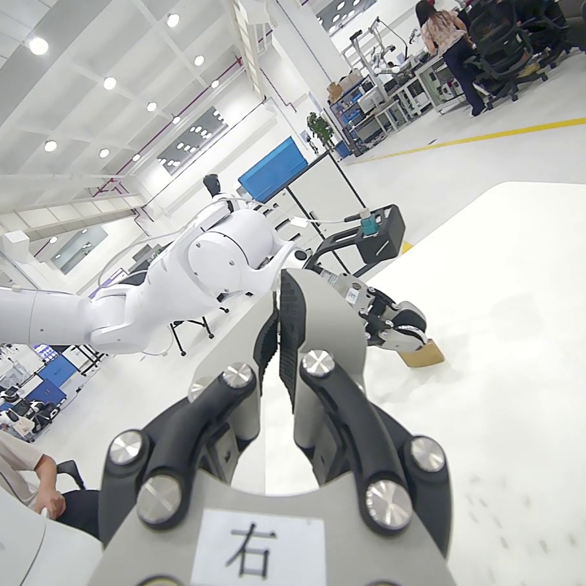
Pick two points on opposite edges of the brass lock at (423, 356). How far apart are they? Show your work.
True span ≈ 4.2 cm
Endpoints: (406, 365), (438, 349)
Span in pixels = sqrt((438 - 406)^2 + (365 - 349)^2) = 36 px
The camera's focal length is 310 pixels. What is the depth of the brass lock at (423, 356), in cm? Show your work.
Depth = focal length * true span / span in pixels = 310 * 4.2 / 36 = 36.2 cm
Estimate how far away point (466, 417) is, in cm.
28.2
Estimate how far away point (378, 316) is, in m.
0.37
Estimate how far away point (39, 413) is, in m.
4.10
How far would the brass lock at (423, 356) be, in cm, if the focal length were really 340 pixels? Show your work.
Depth = focal length * true span / span in pixels = 340 * 4.2 / 36 = 39.7 cm
